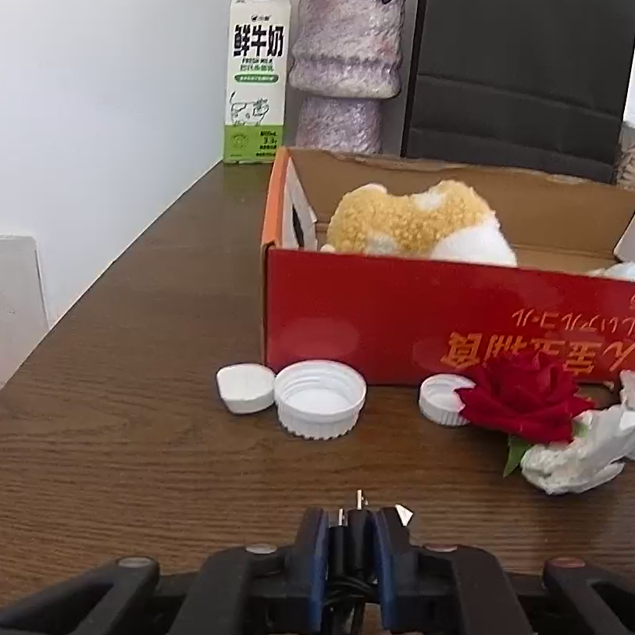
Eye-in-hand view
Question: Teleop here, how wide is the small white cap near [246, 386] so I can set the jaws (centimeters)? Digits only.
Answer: 2.6

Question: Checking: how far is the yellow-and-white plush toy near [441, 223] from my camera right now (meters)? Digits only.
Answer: 0.329

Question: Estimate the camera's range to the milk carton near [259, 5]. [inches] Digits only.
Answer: 22.6

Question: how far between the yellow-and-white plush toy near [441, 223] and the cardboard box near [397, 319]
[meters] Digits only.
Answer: 0.091

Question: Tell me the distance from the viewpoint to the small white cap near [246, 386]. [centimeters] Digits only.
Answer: 26.6

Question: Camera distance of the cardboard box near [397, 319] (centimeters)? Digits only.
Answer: 27.1

